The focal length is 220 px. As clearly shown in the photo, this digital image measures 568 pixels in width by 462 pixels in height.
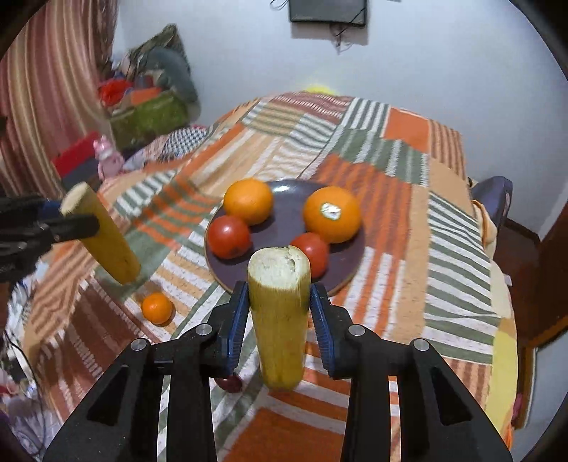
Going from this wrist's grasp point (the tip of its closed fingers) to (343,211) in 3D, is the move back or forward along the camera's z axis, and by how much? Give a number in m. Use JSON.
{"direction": "forward", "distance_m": 0.089}

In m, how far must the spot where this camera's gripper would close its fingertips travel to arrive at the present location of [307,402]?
0.105

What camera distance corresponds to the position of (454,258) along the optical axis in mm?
227

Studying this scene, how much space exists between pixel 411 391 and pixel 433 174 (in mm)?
436

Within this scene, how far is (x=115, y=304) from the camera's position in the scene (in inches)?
8.12

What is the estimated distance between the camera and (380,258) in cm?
23.7

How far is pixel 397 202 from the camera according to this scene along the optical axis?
30.7cm

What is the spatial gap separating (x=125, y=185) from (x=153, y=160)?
58.3 centimetres

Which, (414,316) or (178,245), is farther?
(178,245)

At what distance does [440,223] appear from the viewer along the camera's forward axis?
11.14 inches

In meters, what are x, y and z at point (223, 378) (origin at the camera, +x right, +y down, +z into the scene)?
(-0.019, 0.051, 0.066)

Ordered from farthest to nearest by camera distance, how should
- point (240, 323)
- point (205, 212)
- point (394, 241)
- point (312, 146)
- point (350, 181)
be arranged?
point (312, 146)
point (350, 181)
point (205, 212)
point (394, 241)
point (240, 323)

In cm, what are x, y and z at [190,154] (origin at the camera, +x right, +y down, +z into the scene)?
(-23.3, -21.8, 52.7)

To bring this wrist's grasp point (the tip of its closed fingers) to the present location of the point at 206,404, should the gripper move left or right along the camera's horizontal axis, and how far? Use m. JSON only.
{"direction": "left", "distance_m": 0.022}

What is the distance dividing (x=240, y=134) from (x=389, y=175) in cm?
30.6

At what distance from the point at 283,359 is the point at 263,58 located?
1.415 meters

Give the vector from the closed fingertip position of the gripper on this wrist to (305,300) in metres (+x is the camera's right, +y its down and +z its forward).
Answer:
(0.013, -0.004, -0.023)

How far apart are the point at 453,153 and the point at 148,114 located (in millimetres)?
1544

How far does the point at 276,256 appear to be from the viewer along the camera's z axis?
10.9 cm

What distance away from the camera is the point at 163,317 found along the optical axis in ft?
0.619

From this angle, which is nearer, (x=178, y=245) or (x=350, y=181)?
(x=178, y=245)

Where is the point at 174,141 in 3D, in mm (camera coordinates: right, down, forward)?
(-438, -400, 798)

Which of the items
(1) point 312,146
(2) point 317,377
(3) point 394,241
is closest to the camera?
(2) point 317,377

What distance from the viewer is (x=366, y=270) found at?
0.744 feet

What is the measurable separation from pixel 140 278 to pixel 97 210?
13.9 centimetres

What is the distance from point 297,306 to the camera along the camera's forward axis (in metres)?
0.102

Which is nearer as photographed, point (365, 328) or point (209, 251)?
point (365, 328)
